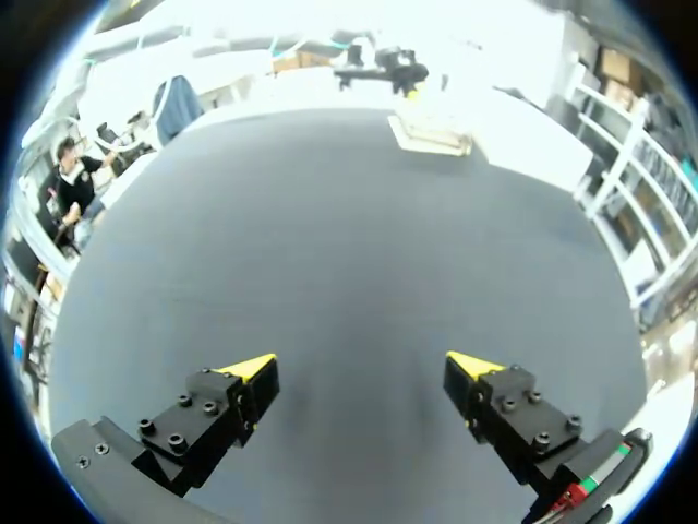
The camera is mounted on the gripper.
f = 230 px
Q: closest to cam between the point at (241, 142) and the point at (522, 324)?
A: The point at (522, 324)
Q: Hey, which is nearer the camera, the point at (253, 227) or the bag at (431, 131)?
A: The point at (253, 227)
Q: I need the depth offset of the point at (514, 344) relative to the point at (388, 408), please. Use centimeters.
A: 3.2 centimeters
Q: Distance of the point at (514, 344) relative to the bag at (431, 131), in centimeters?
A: 42.4 centimeters
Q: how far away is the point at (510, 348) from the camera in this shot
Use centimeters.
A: 19.9 centimeters
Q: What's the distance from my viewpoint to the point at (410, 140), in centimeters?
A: 44.2 centimeters
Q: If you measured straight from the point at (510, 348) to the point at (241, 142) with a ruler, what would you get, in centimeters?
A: 63.0 centimeters
